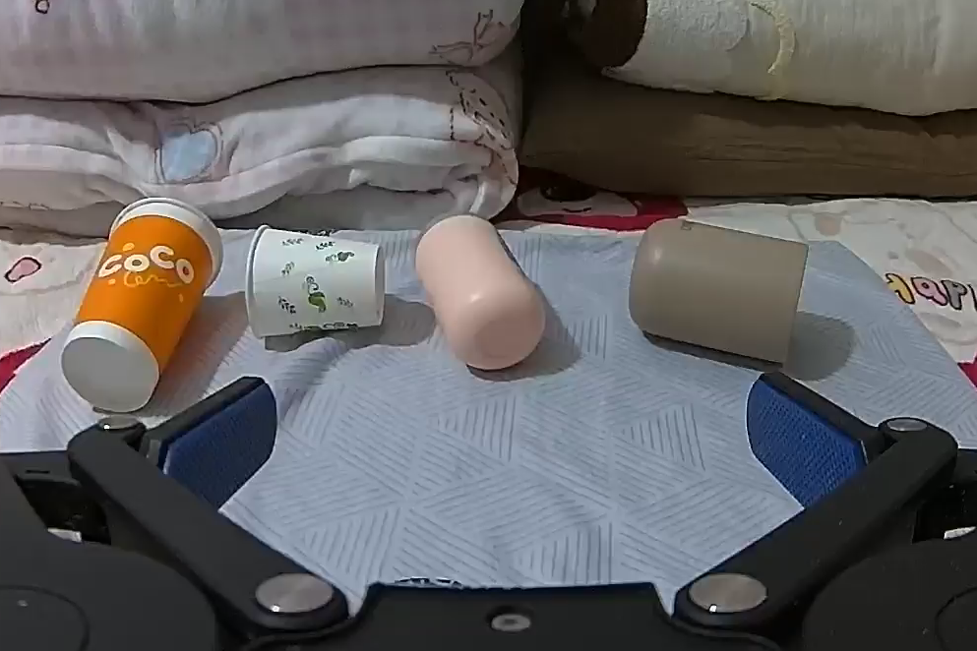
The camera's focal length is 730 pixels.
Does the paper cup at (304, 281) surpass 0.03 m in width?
yep
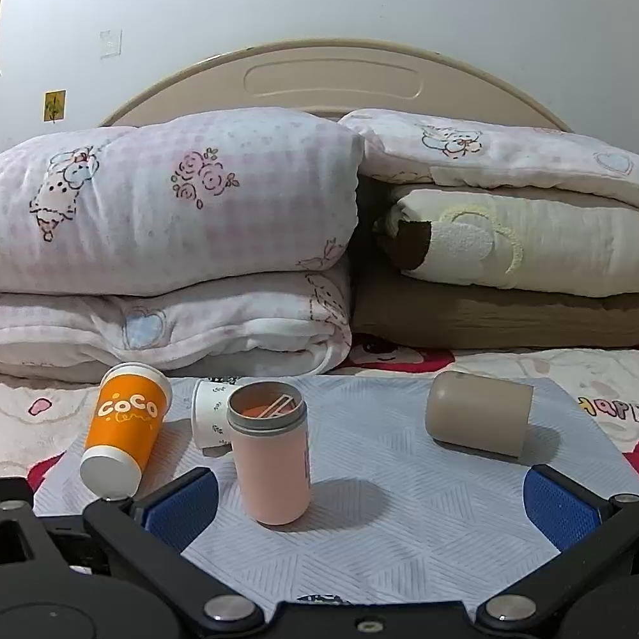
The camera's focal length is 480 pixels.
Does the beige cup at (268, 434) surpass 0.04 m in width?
yep
